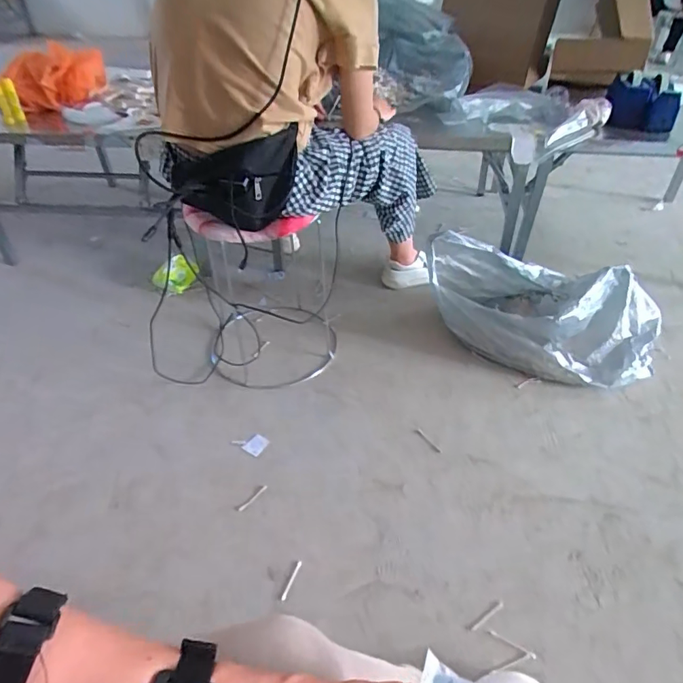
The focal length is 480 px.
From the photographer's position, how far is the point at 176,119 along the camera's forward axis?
819 millimetres

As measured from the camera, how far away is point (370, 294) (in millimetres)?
1523

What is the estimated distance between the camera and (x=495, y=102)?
128.3 centimetres

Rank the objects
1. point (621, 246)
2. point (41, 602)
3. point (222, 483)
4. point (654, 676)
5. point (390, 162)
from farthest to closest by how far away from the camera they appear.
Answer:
point (621, 246) > point (390, 162) > point (222, 483) > point (654, 676) > point (41, 602)

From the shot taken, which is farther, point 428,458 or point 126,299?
point 126,299

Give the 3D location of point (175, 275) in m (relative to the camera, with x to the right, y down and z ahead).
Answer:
(-0.536, -0.214, 1.538)

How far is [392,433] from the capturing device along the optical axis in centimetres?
110.0

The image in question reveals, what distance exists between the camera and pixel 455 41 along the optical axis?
1412 mm

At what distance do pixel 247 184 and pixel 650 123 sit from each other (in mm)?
1110

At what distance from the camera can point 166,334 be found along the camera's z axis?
1394 millimetres

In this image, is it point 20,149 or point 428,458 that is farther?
point 20,149

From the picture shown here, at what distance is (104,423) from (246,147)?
0.753m

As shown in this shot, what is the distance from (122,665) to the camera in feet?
0.870

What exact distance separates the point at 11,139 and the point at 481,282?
4.625 feet

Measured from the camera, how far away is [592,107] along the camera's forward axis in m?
1.267

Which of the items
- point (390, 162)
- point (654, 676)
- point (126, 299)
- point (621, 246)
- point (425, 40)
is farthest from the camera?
point (621, 246)

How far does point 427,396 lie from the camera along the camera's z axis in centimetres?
119.0

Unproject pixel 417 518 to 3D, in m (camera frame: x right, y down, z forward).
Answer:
(0.153, 0.357, 0.960)

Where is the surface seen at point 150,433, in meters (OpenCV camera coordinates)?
(-0.445, 0.214, 1.109)

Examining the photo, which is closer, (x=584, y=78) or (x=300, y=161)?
(x=300, y=161)

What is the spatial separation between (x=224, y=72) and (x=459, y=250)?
0.736m

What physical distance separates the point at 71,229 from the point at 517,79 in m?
1.532

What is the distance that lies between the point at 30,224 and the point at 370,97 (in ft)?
3.859
